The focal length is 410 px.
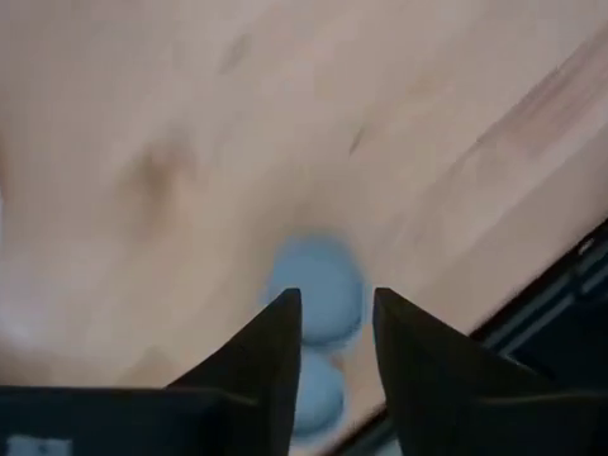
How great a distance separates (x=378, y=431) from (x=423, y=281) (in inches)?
4.54

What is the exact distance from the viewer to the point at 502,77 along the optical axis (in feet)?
0.81

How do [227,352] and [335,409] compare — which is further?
[335,409]

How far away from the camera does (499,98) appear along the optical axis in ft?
0.82

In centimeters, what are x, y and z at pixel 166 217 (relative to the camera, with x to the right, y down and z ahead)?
(-8.6, -0.7, 25.5)

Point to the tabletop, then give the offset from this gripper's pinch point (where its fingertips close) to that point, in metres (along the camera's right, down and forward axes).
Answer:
(231, 215), offset (-0.054, -0.028, 0.147)

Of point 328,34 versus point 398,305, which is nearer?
point 398,305

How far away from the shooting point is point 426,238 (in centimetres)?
26.6

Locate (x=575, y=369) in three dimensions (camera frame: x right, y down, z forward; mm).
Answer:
(187, 98, 282)

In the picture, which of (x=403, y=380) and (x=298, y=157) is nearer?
(x=403, y=380)

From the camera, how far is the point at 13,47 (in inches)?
9.11

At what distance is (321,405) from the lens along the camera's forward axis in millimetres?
247

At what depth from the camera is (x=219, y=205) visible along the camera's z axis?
255 millimetres

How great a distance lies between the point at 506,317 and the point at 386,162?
13.5 cm

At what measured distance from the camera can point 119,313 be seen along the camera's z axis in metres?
0.27

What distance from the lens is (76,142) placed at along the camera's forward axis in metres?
0.24

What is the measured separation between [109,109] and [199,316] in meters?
0.14

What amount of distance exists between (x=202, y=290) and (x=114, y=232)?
0.07 m
